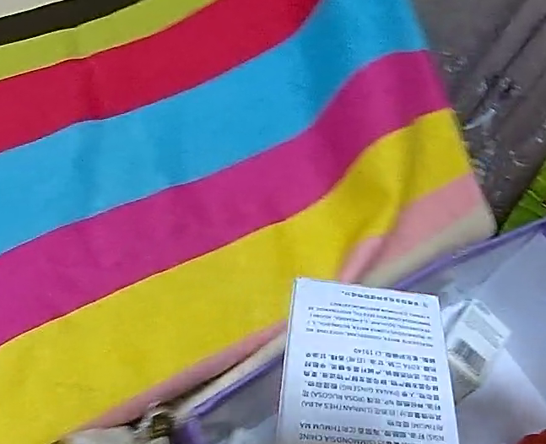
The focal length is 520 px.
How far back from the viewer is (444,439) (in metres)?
0.100

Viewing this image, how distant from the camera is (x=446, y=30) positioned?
93.6cm

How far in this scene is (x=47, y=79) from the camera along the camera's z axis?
29.1cm

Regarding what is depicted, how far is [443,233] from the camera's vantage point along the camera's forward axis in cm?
28.9

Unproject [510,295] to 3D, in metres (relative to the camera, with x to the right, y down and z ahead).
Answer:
(0.187, 0.053, 0.379)

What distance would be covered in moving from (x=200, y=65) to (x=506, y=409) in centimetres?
33.4

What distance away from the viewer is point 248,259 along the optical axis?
0.242 metres

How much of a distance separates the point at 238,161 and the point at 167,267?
7.6cm

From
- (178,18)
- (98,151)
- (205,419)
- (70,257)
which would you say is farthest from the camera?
(178,18)

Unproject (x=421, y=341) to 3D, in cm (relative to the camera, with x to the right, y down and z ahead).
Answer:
(3.7, 2.9, 12.3)

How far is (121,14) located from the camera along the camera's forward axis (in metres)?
0.345

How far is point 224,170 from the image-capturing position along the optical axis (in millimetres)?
271

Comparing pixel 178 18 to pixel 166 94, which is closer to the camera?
pixel 166 94

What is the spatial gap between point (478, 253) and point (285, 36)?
0.180m

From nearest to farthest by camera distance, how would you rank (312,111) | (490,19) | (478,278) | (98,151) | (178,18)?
1. (98,151)
2. (312,111)
3. (178,18)
4. (478,278)
5. (490,19)

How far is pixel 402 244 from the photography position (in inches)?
10.41

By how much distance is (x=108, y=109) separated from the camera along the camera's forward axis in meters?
0.286

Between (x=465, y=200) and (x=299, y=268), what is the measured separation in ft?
0.432

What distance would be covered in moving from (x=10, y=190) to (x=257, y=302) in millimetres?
134

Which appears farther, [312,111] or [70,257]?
[312,111]

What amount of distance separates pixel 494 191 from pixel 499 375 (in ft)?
2.470

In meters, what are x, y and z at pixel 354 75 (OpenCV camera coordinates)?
(0.042, -0.082, 0.277)

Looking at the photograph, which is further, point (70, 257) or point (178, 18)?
point (178, 18)
